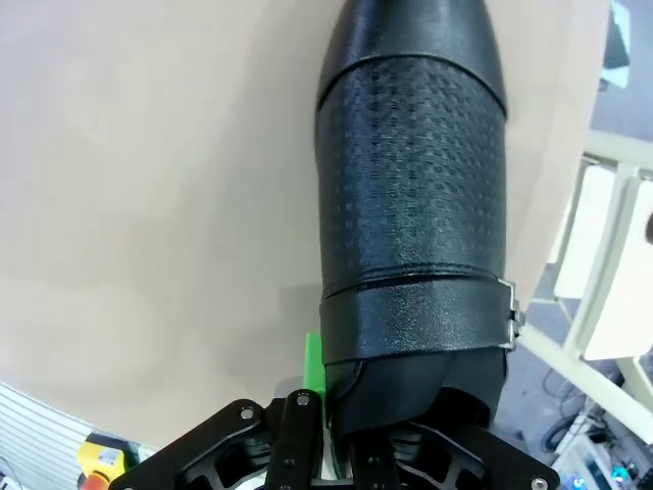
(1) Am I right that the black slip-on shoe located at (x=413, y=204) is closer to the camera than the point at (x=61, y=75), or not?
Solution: yes
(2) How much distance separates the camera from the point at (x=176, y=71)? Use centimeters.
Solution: From the lens, the point at (x=176, y=71) is about 15.5 cm away.
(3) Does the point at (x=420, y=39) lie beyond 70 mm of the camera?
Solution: yes
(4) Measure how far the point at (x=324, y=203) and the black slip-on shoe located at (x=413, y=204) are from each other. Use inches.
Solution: A straight line from the point at (x=324, y=203) to the black slip-on shoe located at (x=413, y=204) would be 1.1 in long.
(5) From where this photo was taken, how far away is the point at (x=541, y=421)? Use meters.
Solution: The depth of the point at (x=541, y=421) is 1.446 m.
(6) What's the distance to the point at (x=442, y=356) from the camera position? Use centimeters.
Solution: From the lens, the point at (x=442, y=356) is about 9.1 cm away.
